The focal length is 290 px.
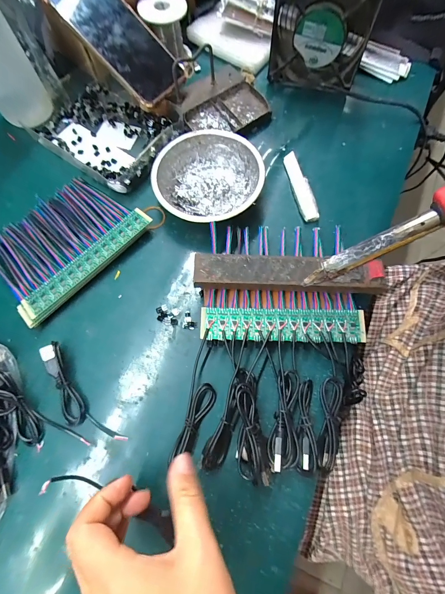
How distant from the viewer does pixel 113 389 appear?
0.29 m

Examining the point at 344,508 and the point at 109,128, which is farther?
the point at 109,128

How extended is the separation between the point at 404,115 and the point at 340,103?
0.285 feet

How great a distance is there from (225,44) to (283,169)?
0.841 ft

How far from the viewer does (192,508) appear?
0.19m

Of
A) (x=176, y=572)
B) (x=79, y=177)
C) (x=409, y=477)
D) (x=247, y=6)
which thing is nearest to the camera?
(x=176, y=572)

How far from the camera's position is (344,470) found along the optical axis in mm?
331

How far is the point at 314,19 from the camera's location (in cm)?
34.1

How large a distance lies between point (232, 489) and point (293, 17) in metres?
0.62

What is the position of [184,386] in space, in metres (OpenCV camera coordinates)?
(-0.037, 0.089, 0.284)

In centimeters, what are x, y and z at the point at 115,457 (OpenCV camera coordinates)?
(-10.1, 15.1, 26.8)

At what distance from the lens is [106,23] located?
35.4cm

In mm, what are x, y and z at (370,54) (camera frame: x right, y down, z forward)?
(212, -347, 409)

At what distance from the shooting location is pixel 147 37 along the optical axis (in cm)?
37.1

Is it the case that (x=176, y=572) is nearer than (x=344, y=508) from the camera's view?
Yes

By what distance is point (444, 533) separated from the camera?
0.942ft

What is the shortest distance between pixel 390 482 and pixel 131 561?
0.29m

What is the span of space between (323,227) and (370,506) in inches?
12.71

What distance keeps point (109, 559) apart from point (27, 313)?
239 millimetres

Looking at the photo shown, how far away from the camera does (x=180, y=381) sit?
0.29 m

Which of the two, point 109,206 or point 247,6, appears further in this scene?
point 247,6

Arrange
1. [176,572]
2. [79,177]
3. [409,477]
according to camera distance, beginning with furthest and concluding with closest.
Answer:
[79,177] > [409,477] > [176,572]

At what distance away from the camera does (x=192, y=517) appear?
186 millimetres
